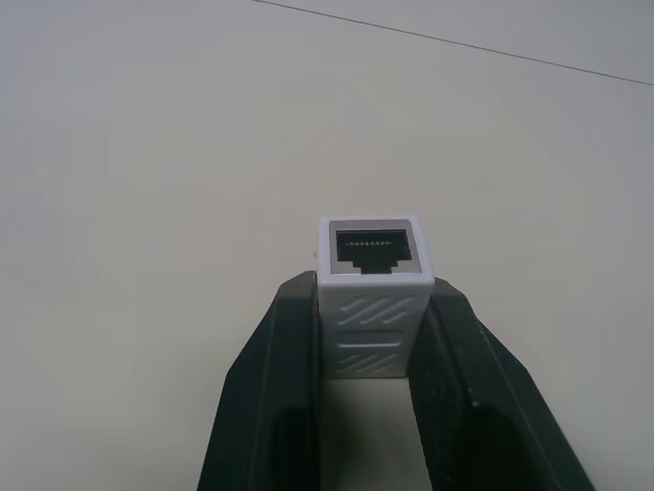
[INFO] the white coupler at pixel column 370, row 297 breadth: 0.8 in.
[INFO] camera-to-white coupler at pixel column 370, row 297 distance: 2.9 in.
